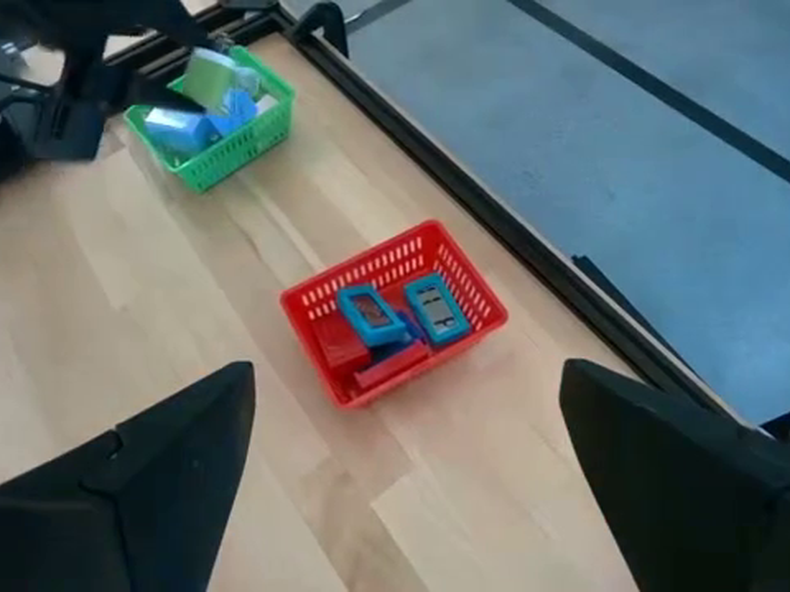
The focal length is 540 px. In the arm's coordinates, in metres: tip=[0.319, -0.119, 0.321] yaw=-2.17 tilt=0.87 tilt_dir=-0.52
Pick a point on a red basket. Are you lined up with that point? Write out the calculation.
Red basket: pixel (417, 254)
Going straight down, the gripper lands at: (419, 533)
Error right in the image ≈ 0.008 m
Error up in the image ≈ 0.228 m
Image right, in the arm's axes = (cos(yaw), sin(yaw)) = (cos(-2.17), sin(-2.17)) = (-0.564, -0.826)
Image up, in the arm's axes = (-sin(yaw), cos(yaw)) = (0.826, -0.564)
Move = error right × image right + error up × image up = 0.008 × (-0.564, -0.826) + 0.228 × (0.826, -0.564) = (0.184, -0.135) m
New position = tip + move = (0.319, -0.119) + (0.184, -0.135) = (0.503, -0.254) m
Length of the move = √(0.184² + (-0.135)²) = 0.228 m
Lined up (within 0.02 m)? 0.228 ≥ 0.02, so no
